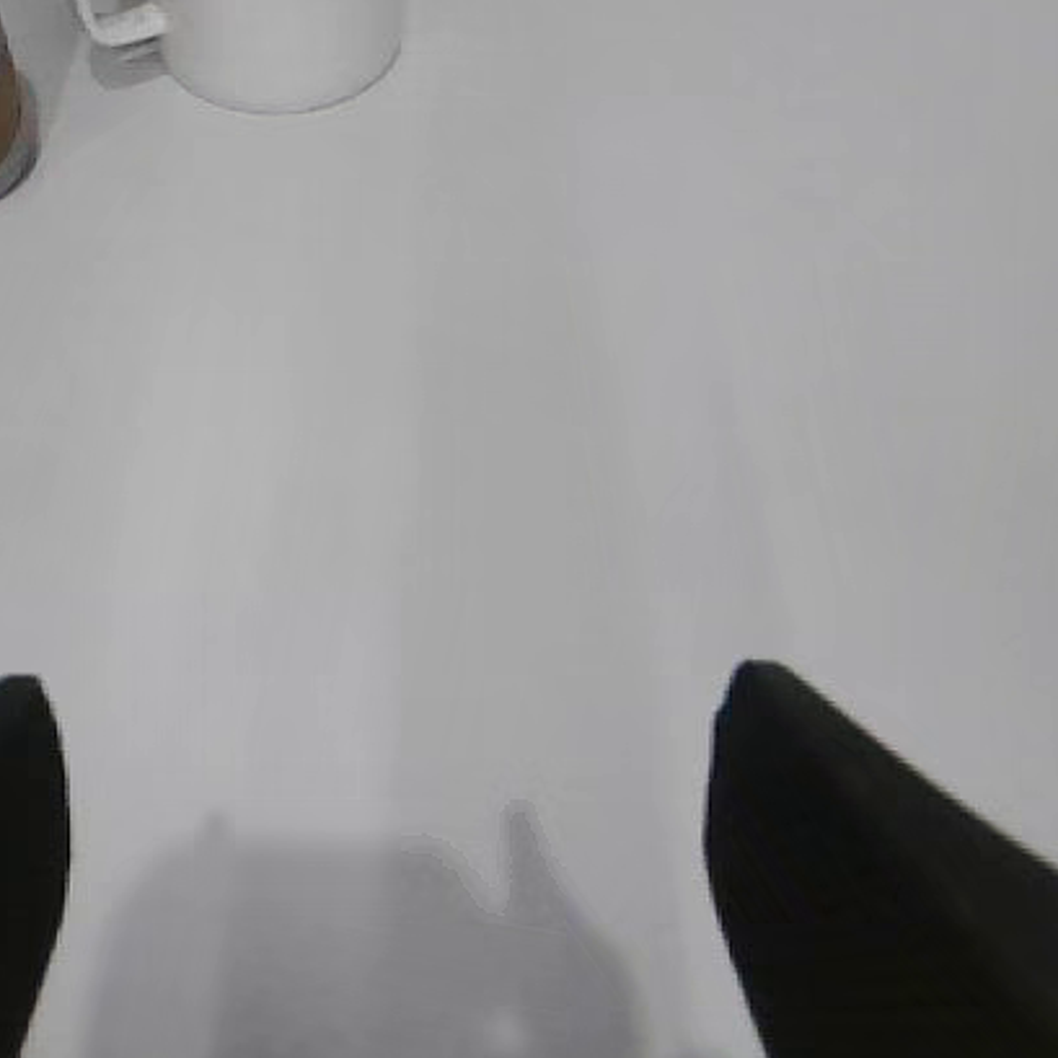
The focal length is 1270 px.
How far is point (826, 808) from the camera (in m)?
0.094
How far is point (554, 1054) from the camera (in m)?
0.261
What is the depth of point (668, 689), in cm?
30.9
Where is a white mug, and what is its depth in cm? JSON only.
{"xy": [265, 19], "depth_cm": 40.7}
